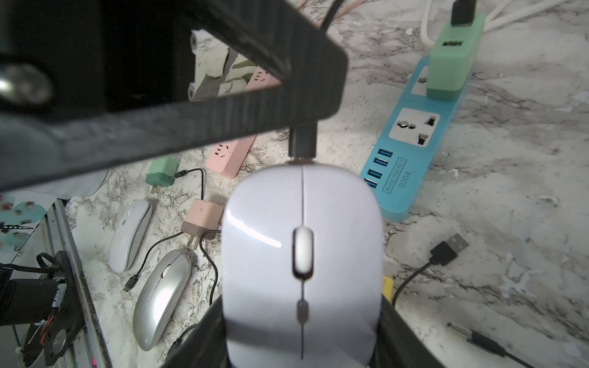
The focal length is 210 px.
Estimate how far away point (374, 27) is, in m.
0.299
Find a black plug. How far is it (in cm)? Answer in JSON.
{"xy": [133, 279], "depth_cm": 30.8}
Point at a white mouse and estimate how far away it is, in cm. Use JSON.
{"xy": [132, 225], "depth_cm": 32.9}
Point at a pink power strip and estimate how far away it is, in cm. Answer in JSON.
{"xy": [225, 159], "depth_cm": 28.7}
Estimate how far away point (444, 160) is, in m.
0.199
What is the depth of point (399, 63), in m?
0.259
